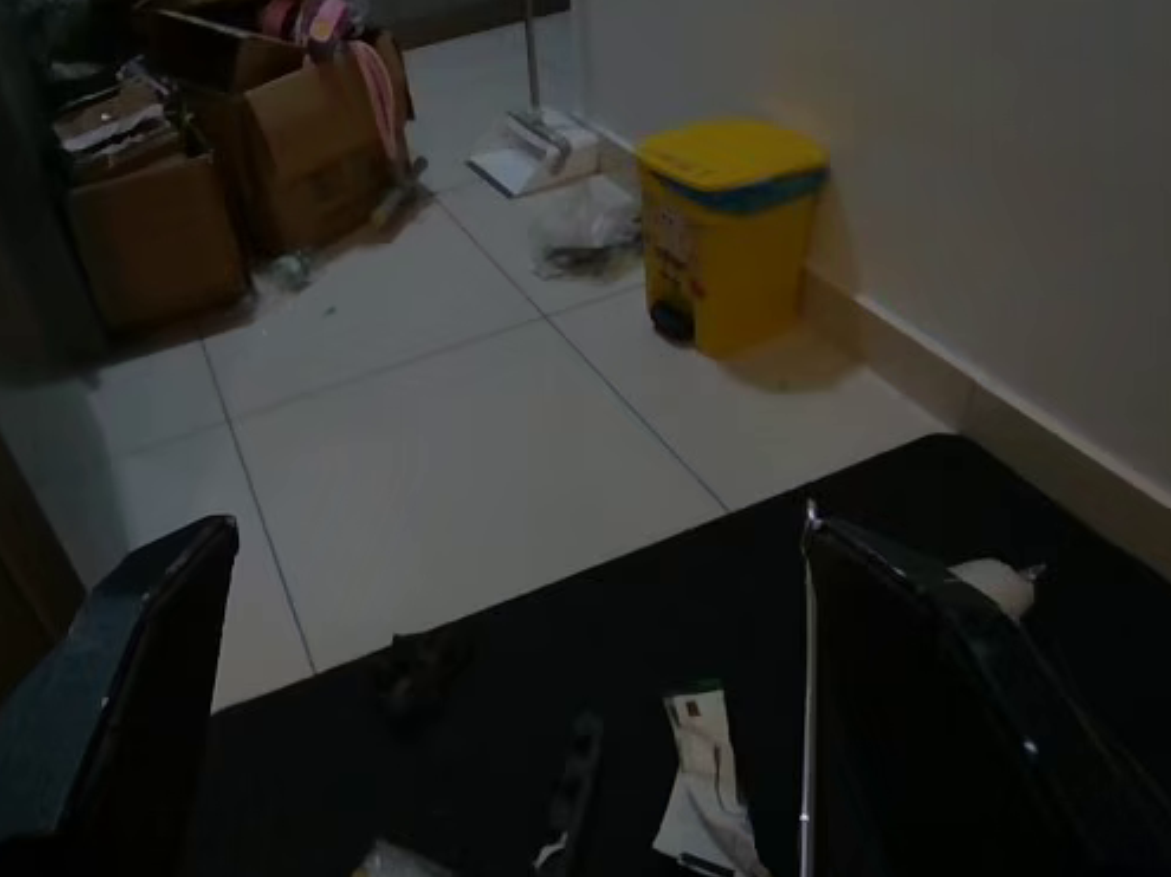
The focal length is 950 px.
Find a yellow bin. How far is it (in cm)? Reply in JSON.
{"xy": [729, 230], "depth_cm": 126.2}
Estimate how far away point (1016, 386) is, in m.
1.103
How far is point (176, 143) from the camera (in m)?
1.501
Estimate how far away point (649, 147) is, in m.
1.311
